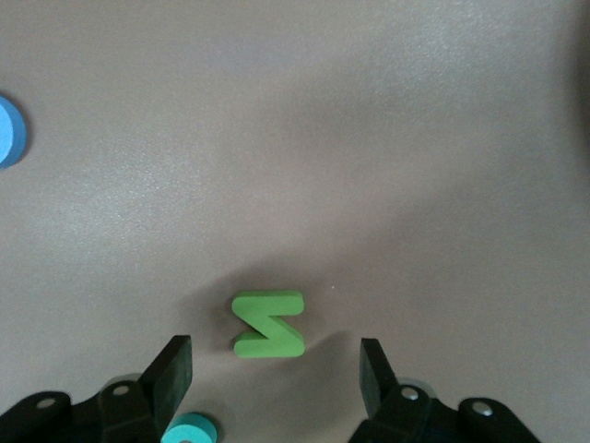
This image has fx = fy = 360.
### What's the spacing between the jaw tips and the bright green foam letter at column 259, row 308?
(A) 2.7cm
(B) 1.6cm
A

